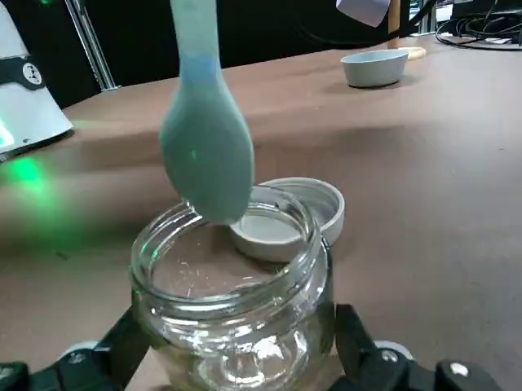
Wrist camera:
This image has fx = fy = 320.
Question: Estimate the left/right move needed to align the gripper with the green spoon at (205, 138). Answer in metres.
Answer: 0.018 metres left

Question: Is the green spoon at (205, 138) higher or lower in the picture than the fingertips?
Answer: higher

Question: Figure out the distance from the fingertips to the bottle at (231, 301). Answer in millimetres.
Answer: 47 millimetres

